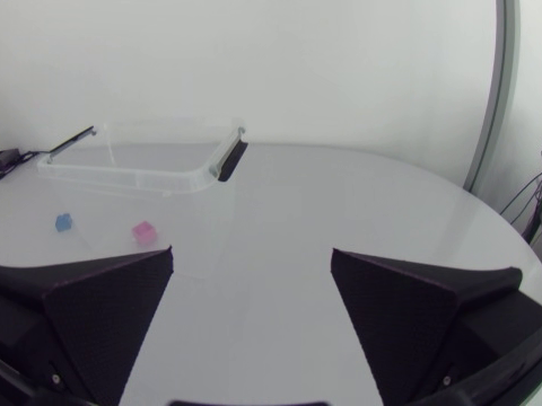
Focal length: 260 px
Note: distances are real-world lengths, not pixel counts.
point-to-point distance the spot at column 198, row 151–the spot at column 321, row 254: 25cm
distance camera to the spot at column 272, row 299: 32cm
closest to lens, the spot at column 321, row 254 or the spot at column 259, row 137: the spot at column 321, row 254
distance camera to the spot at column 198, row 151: 39cm
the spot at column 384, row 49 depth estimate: 56cm
